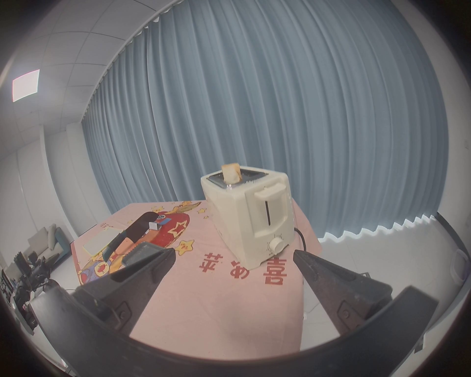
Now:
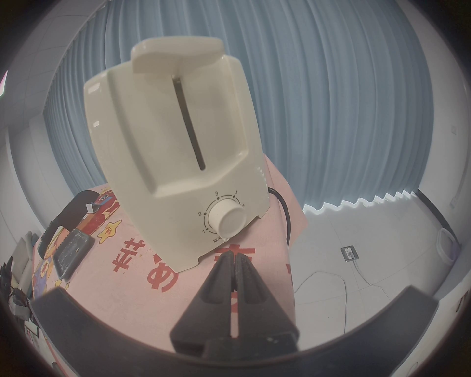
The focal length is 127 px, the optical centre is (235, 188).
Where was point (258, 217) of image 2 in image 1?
[288, 245]
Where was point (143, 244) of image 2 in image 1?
[221, 256]
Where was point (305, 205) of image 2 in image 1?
[326, 233]
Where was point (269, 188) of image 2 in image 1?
[295, 228]
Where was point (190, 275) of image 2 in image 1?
[255, 271]
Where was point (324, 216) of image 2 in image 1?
[343, 244]
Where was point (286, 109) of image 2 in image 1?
[309, 147]
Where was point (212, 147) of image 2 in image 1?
[274, 217]
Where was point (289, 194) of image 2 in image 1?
[308, 228]
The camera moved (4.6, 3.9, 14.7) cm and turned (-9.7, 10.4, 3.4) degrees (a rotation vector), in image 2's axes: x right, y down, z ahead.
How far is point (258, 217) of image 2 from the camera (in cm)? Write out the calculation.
In image 1: (288, 245)
Lens distortion: too large to triangulate
Depth: about 14.1 cm
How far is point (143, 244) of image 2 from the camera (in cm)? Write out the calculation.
In image 1: (221, 256)
Lens distortion: too large to triangulate
Depth: about 13.7 cm
